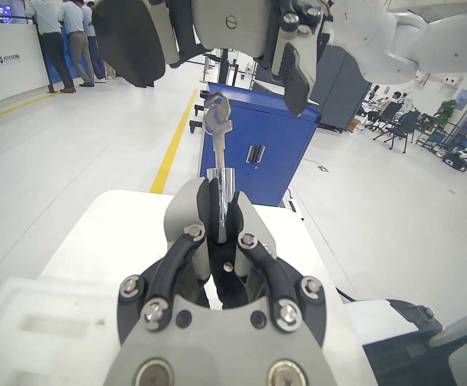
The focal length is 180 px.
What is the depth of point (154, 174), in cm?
161.1
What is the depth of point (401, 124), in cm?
379.1
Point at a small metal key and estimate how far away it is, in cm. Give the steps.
Location: (216, 122)
Opposite edges: (205, 130), (231, 130)
Size in the image = 231 − 205 = 26 px
Actual size ≈ 1.7 cm
Distance = focal length × actual size ÷ size in the image = 180 × 1.7 ÷ 26 = 11.8 cm
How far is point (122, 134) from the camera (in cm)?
212.2
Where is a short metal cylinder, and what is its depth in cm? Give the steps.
Location: (224, 174)
Opposite edges: (220, 168), (222, 243)
Size in the image = √((222 − 220)² + (243 − 168)²) = 75 px
Actual size ≈ 4.8 cm
Distance = focal length × actual size ÷ size in the image = 180 × 4.8 ÷ 75 = 11.5 cm
